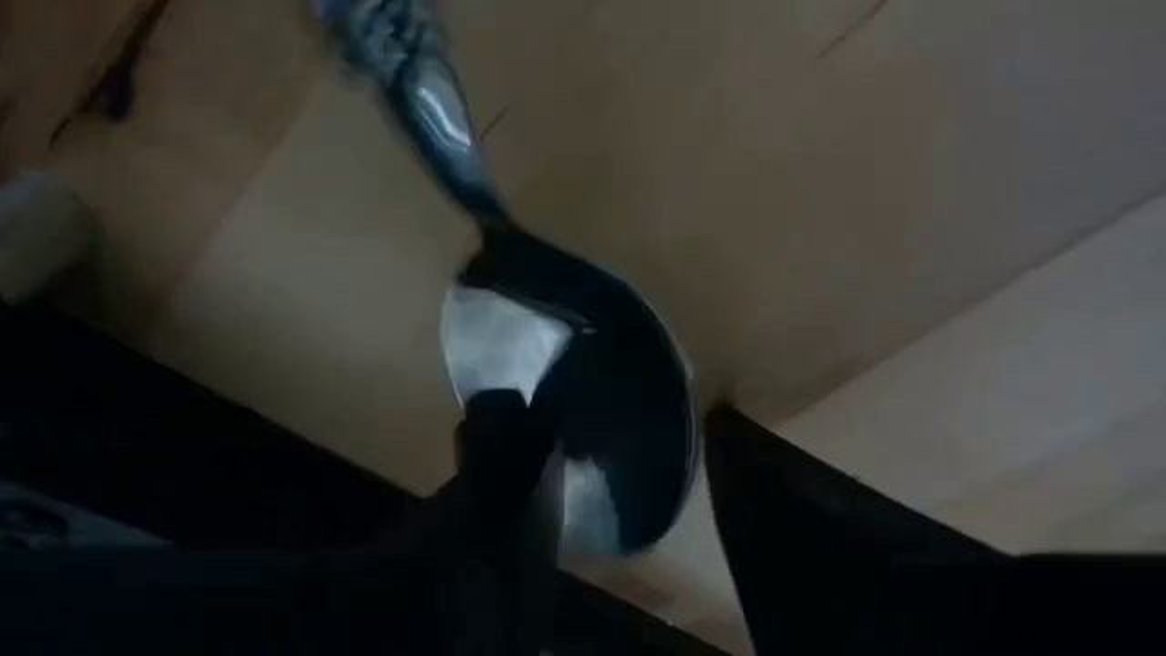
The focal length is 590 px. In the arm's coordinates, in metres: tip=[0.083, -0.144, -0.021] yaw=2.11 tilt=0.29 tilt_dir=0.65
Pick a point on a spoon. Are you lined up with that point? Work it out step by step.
Spoon: at (567, 410)
Going straight down, the gripper lands at: (640, 433)
Gap right in the picture ≈ -0.014 m
Gap up in the picture ≈ 0.006 m
Picture right, in the arm's axes = (cos(yaw), sin(yaw)) = (cos(2.11), sin(2.11)) = (-0.513, 0.858)
Picture up, in the arm's axes = (-sin(yaw), cos(yaw)) = (-0.858, -0.513)
Move = gap right * picture right + gap up * picture up = -0.014 * (-0.513, 0.858) + 0.006 * (-0.858, -0.513) = (0.002, -0.015) m
New position = tip + move = (0.083, -0.144) + (0.002, -0.015) = (0.085, -0.159) m
Distance to move = sqrt(0.002^2 + (-0.015)^2) = 0.015 m
Lined up (within 0.02 m)? 0.015 < 0.02, so yes
